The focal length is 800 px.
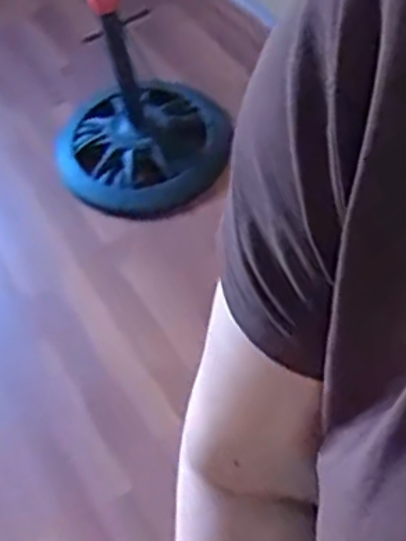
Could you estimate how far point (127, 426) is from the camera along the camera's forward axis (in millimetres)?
1404

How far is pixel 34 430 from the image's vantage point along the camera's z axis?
1.390 m

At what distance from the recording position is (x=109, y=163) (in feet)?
5.393

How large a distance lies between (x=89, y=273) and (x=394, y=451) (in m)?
1.373

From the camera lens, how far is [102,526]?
1.292 m

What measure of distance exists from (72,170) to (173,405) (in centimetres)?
52.3

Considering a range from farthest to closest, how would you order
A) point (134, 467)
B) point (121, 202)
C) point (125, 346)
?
point (121, 202) → point (125, 346) → point (134, 467)

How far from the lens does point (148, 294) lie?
1555 mm

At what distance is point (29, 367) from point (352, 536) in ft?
4.102

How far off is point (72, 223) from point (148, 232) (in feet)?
0.504

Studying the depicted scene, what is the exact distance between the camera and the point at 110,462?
1.362m

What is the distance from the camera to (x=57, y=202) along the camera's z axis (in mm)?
1665

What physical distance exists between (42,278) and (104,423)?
0.324 metres

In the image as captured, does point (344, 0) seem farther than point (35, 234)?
No

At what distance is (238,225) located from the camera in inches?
10.60

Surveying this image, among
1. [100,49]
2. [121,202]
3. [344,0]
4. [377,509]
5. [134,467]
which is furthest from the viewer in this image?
[100,49]

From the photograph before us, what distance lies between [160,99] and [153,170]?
0.177 metres

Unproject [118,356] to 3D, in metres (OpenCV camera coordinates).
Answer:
(-0.154, 0.156, 1.482)

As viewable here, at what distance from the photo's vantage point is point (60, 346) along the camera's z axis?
4.854ft

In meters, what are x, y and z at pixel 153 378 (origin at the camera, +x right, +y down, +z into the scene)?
(-0.089, 0.194, 1.468)

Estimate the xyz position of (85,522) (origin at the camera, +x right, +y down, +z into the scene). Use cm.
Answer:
(-18.4, 39.1, 129.0)

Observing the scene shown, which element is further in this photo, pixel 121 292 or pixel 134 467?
pixel 121 292

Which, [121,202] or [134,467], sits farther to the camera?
[121,202]
